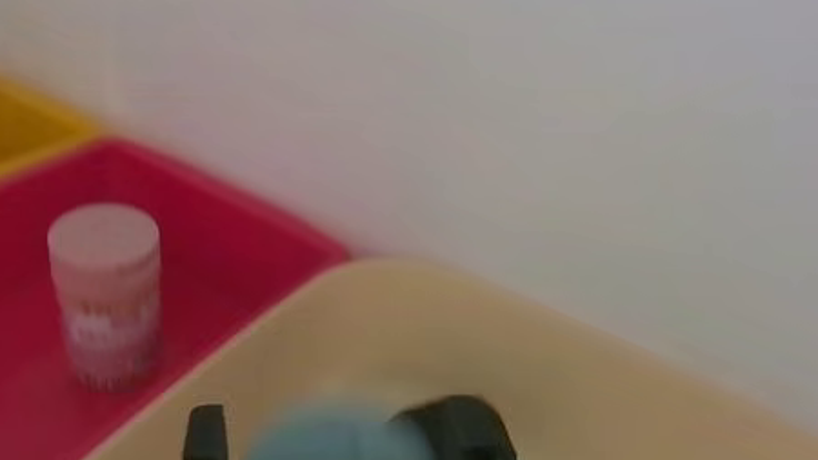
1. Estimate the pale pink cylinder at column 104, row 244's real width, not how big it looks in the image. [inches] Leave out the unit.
1.7
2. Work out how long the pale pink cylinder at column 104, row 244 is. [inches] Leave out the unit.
3.5
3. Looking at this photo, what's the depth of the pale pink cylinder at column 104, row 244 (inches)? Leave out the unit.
12.5
